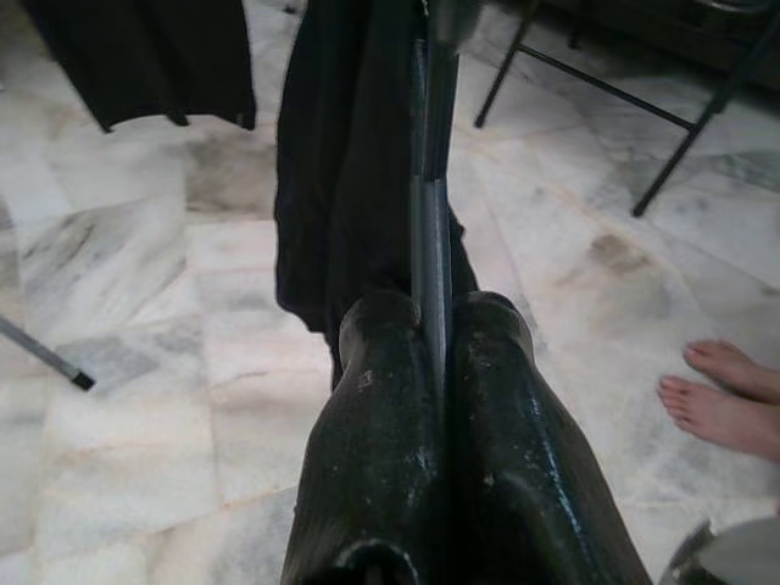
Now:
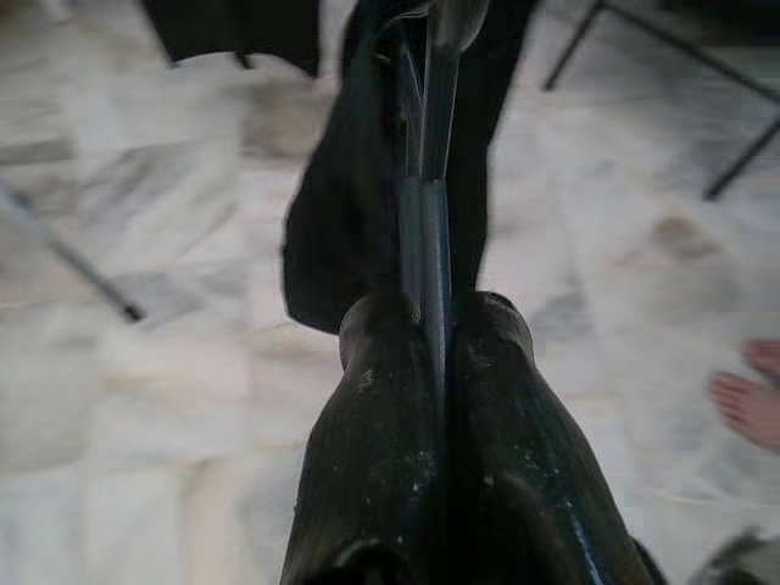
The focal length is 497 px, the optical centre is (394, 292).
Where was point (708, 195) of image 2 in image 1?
[635, 212]
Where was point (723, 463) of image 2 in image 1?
[680, 463]
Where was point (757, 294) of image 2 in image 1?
[689, 299]
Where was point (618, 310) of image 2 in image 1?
[566, 327]
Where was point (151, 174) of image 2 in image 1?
[94, 238]
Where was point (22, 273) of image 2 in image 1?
out of view
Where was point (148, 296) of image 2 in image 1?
[98, 362]
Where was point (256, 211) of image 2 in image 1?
[206, 265]
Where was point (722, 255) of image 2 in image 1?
[654, 266]
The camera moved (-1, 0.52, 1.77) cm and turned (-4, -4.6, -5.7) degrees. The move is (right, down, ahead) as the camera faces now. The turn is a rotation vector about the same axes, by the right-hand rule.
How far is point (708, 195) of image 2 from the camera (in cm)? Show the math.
Match in image 1: (635, 212)
Lens distortion: small
Without the rotation = (635, 212) rotated by (4, 4.6, 5.7) degrees = (699, 200)
Shift in x = 699 - 708 = -9 px, too small to triangulate
Estimated depth ≈ 97.8 cm
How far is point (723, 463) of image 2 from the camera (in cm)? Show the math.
Match in image 1: (680, 463)
Lens distortion: small
Without the rotation = (680, 463) rotated by (4, 4.6, 5.7) degrees = (710, 462)
Shift in x = 710 - 723 = -13 px
Pixels from centre = 710 - 394 = 316 px
Depth = (focal length × move right - pixels from centre × move ahead) / shift = (497 × (-1) - 316 × 1.77) / (-13) = (-497 - 559.32) / (-13) = -1056.32 / (-13) = 81.3 cm
